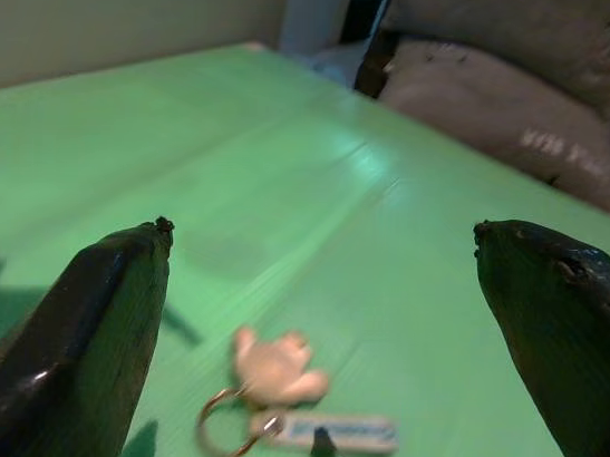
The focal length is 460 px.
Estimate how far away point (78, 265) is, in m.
0.074
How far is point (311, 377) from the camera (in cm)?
22.4
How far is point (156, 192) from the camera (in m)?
0.352
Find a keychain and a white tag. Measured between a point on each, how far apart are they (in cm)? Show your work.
Keychain: pixel (276, 383), depth ≈ 21.8 cm
White tag: pixel (352, 434), depth ≈ 22.1 cm
Offset in the image plane ≈ 4.5 cm
Depth offset = 22.1 - 21.8 = 0.3 cm
Distance = sqrt(offset in the image plane^2 + depth offset^2) = sqrt(4.5^2 + 0.3^2) = 4.5 cm
